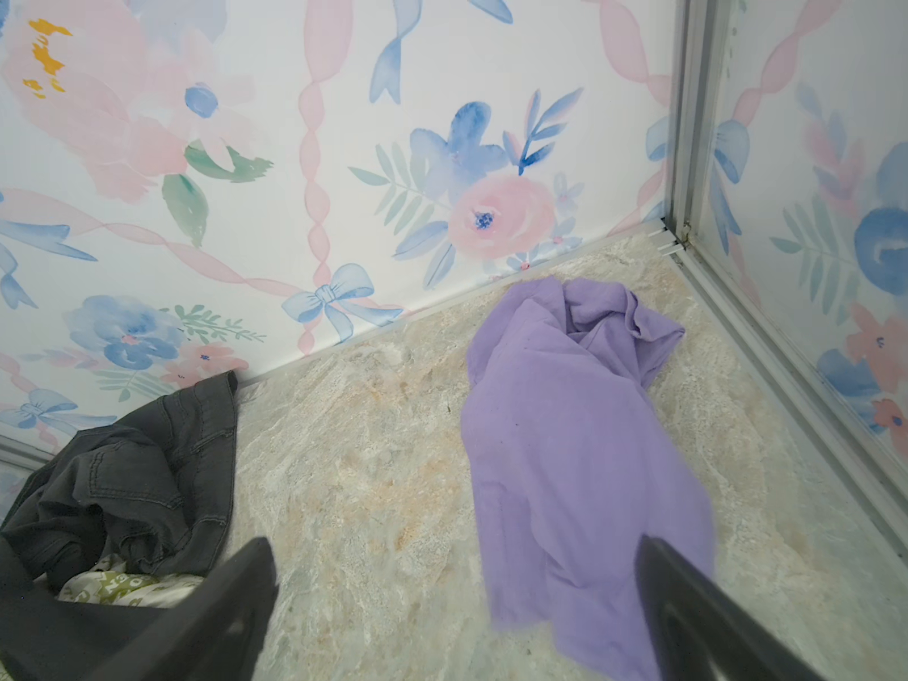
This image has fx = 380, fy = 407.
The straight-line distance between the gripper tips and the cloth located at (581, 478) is 24.9 cm.
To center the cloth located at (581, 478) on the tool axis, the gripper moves 10.5 cm right and 14.9 cm down.
